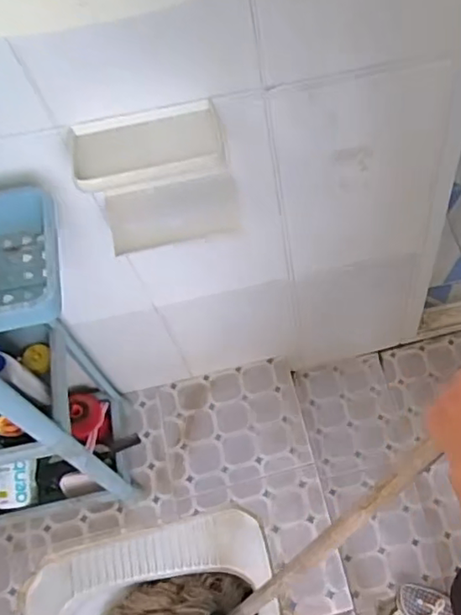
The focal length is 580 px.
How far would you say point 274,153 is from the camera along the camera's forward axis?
85.1cm

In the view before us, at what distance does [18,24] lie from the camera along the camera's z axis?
1.772ft

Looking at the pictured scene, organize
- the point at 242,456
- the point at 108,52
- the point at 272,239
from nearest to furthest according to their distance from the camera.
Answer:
the point at 108,52, the point at 272,239, the point at 242,456

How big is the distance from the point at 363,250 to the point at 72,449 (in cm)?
60.6

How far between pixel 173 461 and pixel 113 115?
2.439ft

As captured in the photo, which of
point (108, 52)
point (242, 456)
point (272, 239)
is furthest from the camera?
point (242, 456)

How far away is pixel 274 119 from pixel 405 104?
179 millimetres

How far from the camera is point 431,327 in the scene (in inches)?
54.22

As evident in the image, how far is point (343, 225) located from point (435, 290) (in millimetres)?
546

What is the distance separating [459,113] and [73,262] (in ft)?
2.045

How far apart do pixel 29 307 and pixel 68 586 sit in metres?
0.748

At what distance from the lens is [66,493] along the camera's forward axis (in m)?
1.221

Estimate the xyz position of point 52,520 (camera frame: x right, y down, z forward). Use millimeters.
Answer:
(-362, 454, 1240)

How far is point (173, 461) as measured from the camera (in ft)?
4.135

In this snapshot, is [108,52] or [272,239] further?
[272,239]

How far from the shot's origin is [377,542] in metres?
1.162

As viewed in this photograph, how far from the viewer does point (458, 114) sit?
32.30 inches

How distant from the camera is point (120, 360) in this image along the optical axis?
125.4cm

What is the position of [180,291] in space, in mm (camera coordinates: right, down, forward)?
(-78, -19, 1081)

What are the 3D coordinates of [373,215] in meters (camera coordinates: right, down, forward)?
(0.249, -0.151, 0.984)

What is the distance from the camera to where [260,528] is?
3.714 feet

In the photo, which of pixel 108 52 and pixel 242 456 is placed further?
pixel 242 456
